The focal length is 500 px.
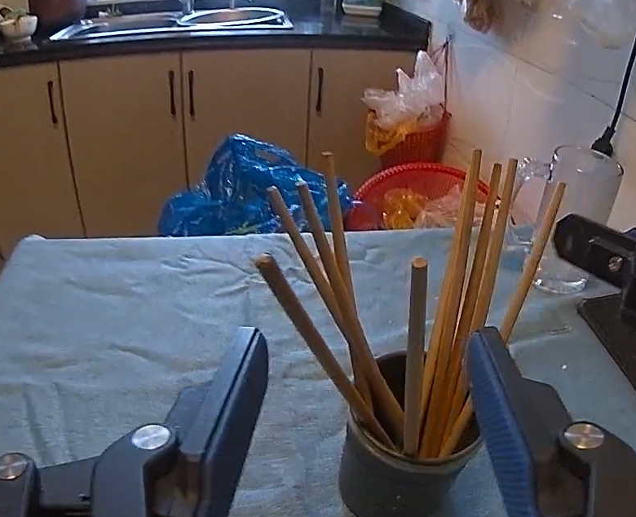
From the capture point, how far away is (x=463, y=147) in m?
1.187

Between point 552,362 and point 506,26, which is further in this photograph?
point 506,26

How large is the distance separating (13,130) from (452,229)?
132.6cm

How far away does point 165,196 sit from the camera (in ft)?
4.877

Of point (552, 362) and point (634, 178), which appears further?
point (634, 178)

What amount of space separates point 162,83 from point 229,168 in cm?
54.5

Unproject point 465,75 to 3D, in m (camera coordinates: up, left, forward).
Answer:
(0.447, -0.360, 1.134)

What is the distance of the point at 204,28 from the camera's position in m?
1.337

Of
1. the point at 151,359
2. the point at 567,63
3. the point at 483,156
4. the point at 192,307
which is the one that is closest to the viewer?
the point at 151,359

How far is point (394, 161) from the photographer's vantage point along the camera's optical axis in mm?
1292

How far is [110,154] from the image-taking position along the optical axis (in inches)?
54.46

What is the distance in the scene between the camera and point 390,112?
1.207 metres

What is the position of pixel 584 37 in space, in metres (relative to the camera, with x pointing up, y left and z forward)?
(0.358, -0.434, 0.681)

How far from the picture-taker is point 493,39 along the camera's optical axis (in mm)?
978

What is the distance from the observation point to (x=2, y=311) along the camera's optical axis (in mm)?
437

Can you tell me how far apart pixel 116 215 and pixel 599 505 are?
5.232ft

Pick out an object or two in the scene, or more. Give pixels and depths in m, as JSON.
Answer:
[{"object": "dark cup", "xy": [403, 462], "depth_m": 0.246}, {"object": "chopsticks", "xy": [446, 307], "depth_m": 0.290}, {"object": "cloth-covered table", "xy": [113, 336], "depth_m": 0.432}]

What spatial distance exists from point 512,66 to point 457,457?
90.1cm
